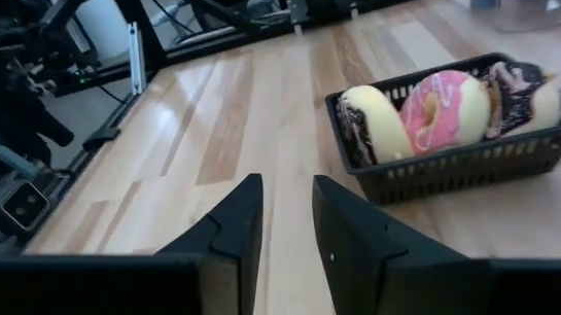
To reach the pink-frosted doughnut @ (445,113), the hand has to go right.
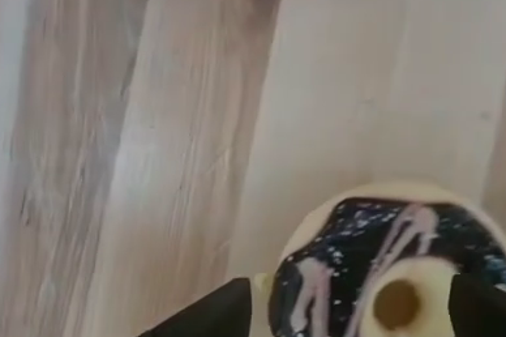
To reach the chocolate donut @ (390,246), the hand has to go right.
